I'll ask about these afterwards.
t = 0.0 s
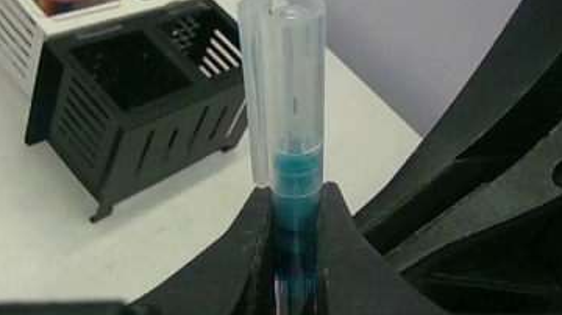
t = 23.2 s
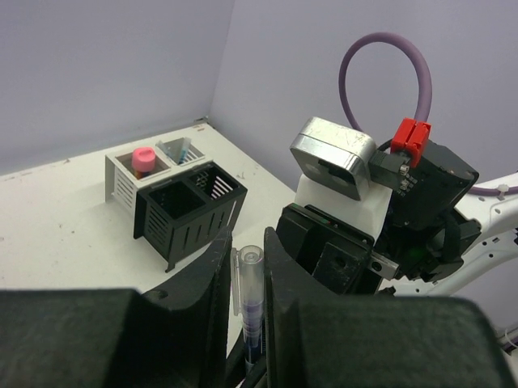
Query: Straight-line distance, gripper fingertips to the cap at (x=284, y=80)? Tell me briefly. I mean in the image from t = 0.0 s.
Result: About 5.2 centimeters from the cap at (x=284, y=80).
